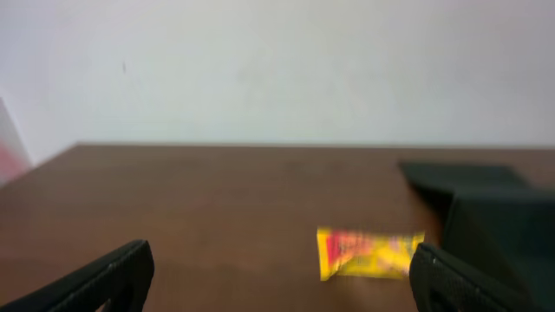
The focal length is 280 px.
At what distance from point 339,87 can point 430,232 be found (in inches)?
13.50

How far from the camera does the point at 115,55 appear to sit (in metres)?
0.613

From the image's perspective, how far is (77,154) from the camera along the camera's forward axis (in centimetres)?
63.0

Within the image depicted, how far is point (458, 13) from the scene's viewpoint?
0.523 metres

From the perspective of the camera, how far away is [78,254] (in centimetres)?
35.3

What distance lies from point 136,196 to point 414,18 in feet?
1.972

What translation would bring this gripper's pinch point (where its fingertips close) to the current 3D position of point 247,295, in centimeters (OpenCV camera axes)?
(-3.2, 11.3, 19.9)

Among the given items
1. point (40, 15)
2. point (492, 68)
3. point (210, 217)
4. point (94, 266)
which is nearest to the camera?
point (94, 266)

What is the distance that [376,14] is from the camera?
536 millimetres

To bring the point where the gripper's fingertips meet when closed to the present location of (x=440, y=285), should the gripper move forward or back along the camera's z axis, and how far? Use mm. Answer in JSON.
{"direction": "back", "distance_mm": 17}

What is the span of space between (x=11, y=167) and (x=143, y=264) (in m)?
0.885

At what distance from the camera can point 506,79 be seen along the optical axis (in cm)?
56.0

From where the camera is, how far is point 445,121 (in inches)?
23.83

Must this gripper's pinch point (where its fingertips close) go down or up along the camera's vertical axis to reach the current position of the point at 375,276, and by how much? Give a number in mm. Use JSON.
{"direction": "down", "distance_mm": 100}

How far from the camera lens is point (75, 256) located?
35.0 cm

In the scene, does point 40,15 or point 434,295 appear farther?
point 40,15

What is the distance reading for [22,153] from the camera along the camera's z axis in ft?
2.382

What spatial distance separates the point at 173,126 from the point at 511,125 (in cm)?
75.2

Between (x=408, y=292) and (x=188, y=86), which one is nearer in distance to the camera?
(x=408, y=292)

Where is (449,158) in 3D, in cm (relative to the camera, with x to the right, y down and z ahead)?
(34.5, 0.4, 56.5)

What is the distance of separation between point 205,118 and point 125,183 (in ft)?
0.747

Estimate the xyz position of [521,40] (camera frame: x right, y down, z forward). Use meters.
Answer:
(0.461, -0.221, 0.530)

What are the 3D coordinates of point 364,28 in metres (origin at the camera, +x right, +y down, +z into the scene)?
(0.167, -0.251, 0.548)

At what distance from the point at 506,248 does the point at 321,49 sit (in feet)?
1.458

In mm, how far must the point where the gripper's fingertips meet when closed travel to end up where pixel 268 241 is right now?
282

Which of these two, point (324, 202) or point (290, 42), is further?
point (290, 42)

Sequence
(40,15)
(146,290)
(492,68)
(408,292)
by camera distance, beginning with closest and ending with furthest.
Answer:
(146,290) < (408,292) < (492,68) < (40,15)
